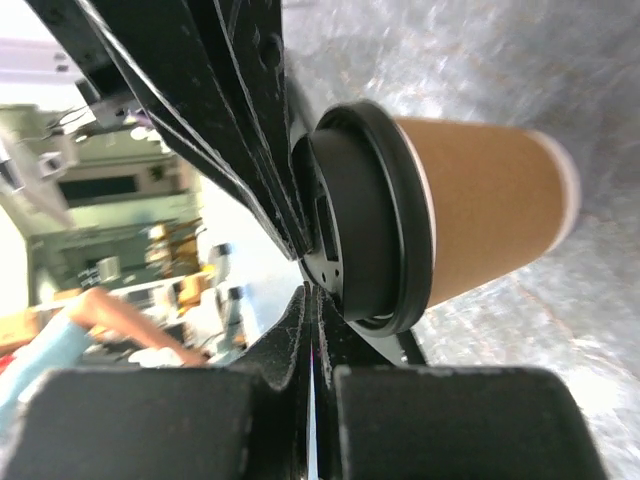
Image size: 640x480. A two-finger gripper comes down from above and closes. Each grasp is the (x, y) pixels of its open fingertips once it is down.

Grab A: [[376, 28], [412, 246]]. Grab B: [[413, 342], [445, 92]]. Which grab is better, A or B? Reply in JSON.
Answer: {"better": "B", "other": "finger_hits_object"}

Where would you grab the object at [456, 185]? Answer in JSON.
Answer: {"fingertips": [[397, 76], [413, 334]]}

